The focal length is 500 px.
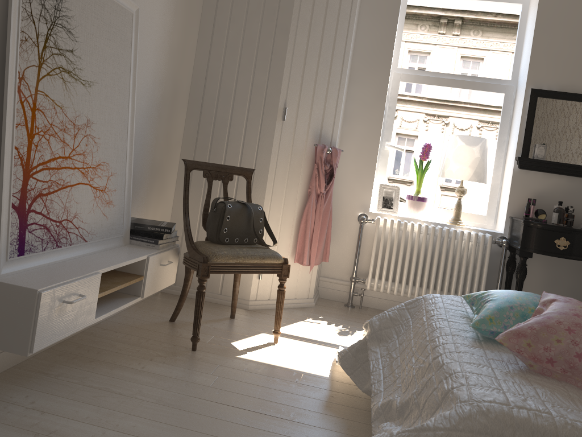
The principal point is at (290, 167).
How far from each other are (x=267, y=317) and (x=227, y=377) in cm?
94

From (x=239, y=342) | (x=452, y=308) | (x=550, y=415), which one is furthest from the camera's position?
(x=239, y=342)

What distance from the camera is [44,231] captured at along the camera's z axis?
1832mm

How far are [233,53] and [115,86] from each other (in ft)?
3.69

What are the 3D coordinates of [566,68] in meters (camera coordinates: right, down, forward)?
(1.92, -0.69, 3.51)

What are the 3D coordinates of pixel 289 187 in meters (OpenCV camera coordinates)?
(-0.01, 0.13, 3.29)

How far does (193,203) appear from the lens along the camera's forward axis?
3281 mm

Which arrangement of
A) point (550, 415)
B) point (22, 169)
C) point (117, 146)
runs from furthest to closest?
point (117, 146)
point (22, 169)
point (550, 415)

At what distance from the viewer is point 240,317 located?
118 inches

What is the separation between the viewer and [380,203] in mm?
3744

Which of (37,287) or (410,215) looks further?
(410,215)

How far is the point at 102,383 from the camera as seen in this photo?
194 cm

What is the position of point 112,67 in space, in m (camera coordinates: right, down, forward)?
(-0.80, -0.45, 2.25)

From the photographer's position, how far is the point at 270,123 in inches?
126

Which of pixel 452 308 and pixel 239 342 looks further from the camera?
pixel 239 342

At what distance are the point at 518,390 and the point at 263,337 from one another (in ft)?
5.76

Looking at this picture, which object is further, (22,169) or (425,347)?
(22,169)

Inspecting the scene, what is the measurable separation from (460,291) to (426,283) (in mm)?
227

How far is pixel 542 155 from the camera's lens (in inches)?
137

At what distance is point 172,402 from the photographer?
188 cm

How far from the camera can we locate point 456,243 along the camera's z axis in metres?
3.56

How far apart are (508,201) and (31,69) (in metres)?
3.09

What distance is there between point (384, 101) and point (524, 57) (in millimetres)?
1084
